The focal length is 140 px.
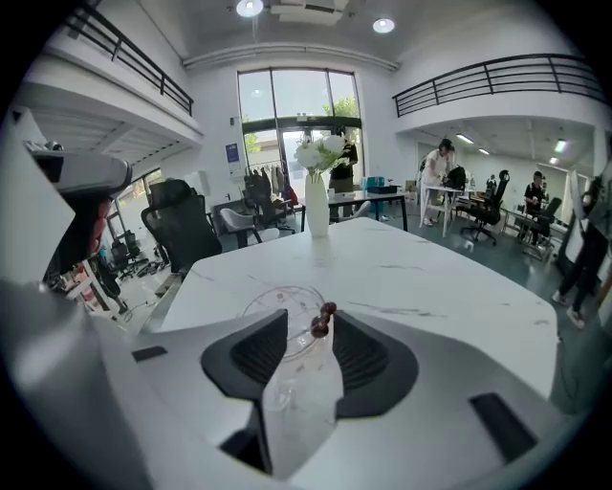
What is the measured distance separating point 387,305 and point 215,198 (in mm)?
4132

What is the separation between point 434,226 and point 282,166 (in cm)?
380.4

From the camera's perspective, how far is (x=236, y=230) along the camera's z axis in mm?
1137

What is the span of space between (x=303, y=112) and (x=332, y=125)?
89.3 centimetres

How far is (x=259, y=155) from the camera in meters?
3.36

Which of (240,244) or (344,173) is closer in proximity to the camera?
(240,244)

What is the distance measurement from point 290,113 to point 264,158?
1477 mm

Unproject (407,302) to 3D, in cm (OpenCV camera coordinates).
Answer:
(16.7, 10.4, 20.7)

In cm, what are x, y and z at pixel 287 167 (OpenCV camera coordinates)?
(-62.1, -205.1, 372.3)

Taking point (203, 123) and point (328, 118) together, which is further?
point (328, 118)

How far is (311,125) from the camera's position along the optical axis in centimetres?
336.1

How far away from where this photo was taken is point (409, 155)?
391.2cm

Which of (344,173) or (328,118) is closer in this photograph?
(344,173)

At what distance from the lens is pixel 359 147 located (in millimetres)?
3827

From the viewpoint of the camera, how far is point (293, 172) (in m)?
3.83

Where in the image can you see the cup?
(280, 308)

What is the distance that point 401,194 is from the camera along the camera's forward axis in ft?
4.37

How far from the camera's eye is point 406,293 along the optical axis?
225mm
